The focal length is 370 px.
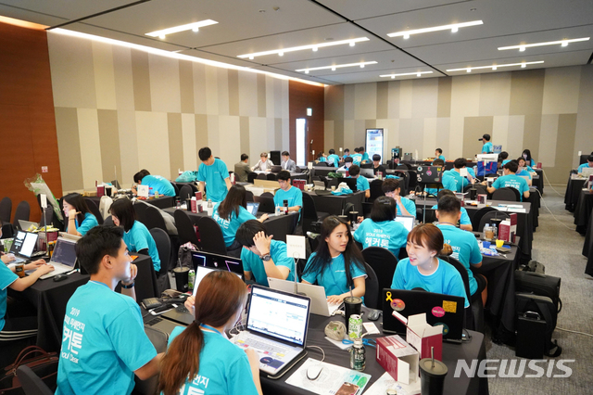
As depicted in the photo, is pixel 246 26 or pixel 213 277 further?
pixel 246 26

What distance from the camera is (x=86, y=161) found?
7.96 m

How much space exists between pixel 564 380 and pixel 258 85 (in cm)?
1136

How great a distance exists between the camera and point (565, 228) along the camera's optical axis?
7414mm

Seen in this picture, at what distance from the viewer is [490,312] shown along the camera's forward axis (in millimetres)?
3512

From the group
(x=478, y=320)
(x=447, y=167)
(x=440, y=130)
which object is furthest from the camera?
(x=440, y=130)

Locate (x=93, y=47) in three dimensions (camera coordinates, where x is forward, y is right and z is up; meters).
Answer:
(7.85, -4.35, 3.20)

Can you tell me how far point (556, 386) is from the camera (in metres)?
2.77

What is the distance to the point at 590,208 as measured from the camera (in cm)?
664

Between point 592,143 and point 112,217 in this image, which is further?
point 592,143

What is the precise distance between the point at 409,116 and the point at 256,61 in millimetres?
7383

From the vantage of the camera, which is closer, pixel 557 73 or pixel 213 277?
pixel 213 277

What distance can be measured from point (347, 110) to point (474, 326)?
13941 mm

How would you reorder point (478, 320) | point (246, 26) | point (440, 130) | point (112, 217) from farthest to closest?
point (440, 130), point (246, 26), point (112, 217), point (478, 320)

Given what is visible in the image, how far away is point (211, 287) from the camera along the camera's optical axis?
1501 millimetres

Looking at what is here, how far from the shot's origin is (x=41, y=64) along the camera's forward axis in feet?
23.1

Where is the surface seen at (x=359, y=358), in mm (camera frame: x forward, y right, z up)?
(1783, 304, -782)

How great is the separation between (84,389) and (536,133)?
1480cm

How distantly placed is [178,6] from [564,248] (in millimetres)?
7272

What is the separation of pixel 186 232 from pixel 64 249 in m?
1.57

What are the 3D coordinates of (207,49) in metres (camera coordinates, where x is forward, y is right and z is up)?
(8.64, -2.11, 3.48)

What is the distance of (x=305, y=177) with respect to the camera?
10.4 metres

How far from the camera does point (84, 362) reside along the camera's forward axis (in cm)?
168
